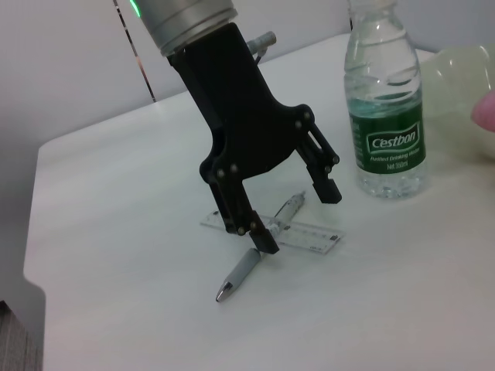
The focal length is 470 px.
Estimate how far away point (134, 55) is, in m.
0.789
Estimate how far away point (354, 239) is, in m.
0.378
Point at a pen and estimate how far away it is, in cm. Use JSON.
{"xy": [255, 259], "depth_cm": 37.8}
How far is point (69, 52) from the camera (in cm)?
75.3
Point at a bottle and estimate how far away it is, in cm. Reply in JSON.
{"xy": [387, 124], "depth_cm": 36.7}
